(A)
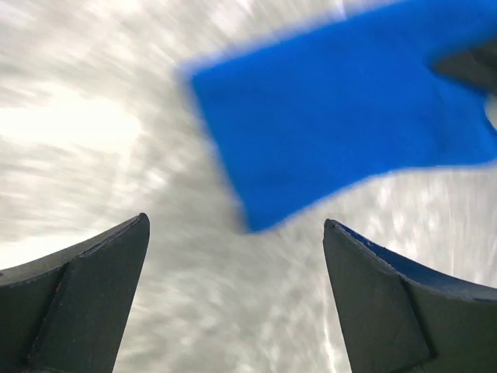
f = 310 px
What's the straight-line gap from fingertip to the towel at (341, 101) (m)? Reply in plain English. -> That's about 0.23 metres.
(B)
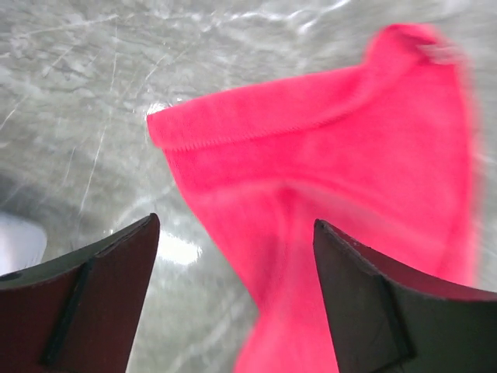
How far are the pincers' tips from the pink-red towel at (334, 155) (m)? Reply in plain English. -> Looks like 0.17 metres.
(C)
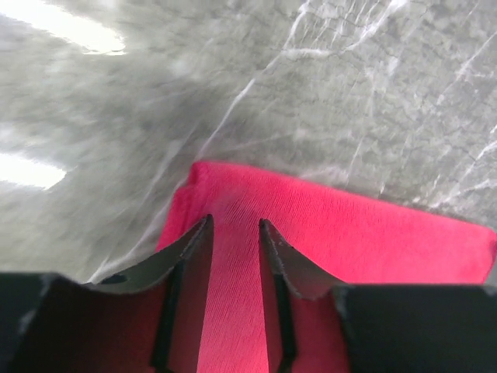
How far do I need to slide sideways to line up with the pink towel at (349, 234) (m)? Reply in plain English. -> Should be 0.08 metres right.
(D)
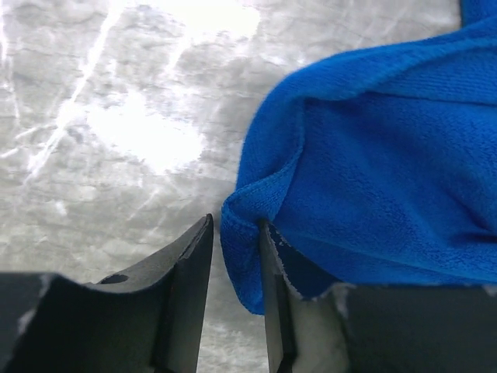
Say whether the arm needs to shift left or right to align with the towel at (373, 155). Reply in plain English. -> Right, as far as I can tell.
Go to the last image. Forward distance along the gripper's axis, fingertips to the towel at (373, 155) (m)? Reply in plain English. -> Approximately 0.02 metres.
